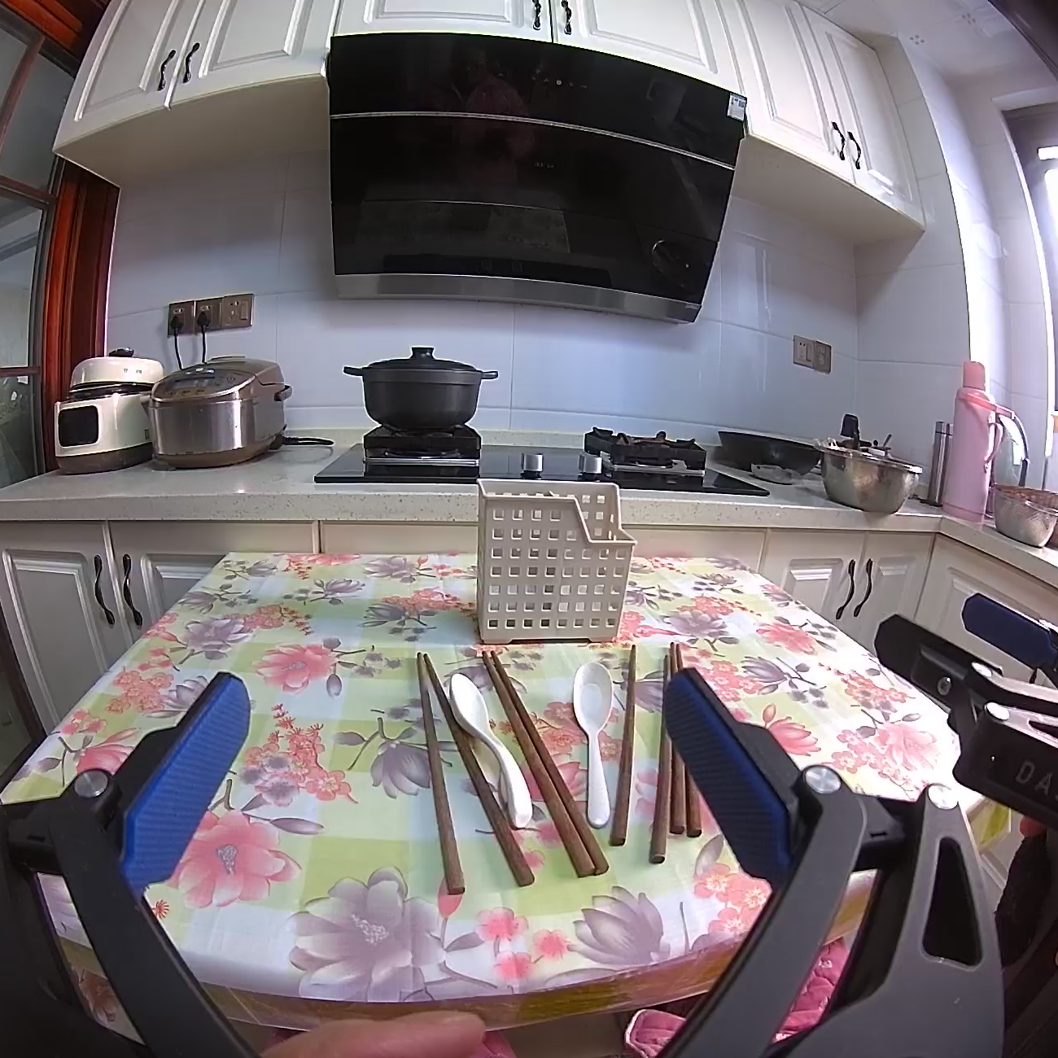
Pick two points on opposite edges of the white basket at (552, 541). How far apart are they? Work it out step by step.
Actual span ≈ 14.6 cm
Edges: (478, 561), (630, 563)
Span in pixels = √((630 − 478)² + (563 − 561)²) = 152 px
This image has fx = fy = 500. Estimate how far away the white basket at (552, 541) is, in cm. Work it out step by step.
Distance = focal length × actual span / span in pixels = 500 × 14.6 / 152 = 48.0 cm
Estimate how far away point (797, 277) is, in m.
1.156
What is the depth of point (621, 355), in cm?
122.6
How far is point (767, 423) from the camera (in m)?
1.292
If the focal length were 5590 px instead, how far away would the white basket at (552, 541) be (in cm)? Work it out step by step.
Distance = focal length × actual span / span in pixels = 5590 × 14.6 / 152 = 536.9 cm
